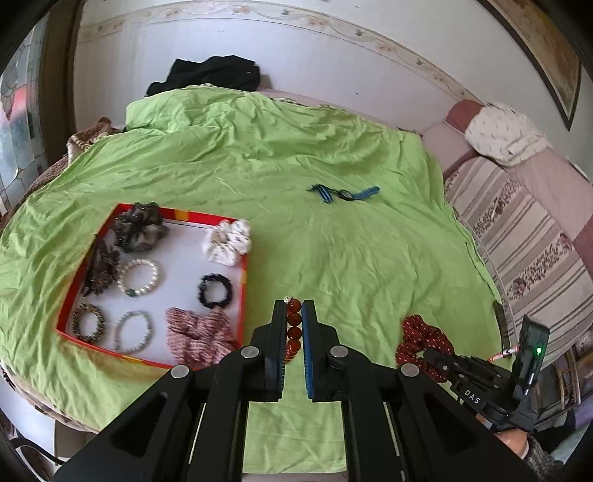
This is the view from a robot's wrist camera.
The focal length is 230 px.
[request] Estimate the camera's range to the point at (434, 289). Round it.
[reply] Around 44 cm.
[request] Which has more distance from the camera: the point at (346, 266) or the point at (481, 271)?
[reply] The point at (481, 271).
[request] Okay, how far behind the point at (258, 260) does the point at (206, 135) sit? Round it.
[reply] Around 17 cm.
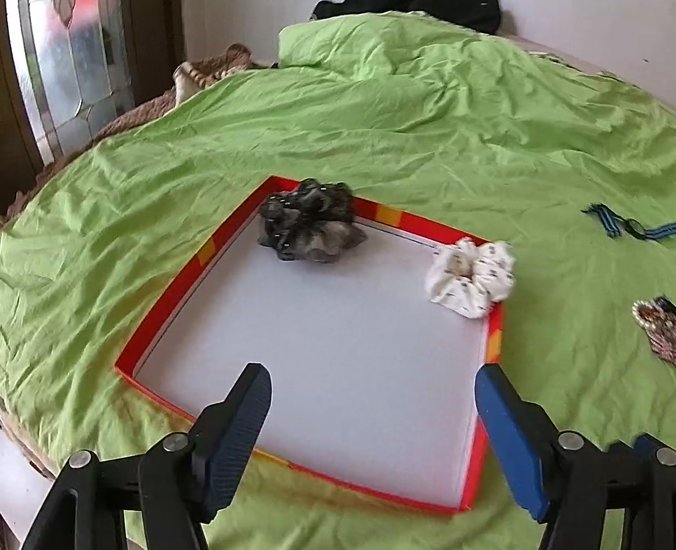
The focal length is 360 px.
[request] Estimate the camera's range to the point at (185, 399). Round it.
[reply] Around 24 cm.
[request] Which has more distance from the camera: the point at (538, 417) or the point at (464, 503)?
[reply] The point at (464, 503).
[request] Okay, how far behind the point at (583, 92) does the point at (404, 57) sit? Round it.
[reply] Around 12 cm.
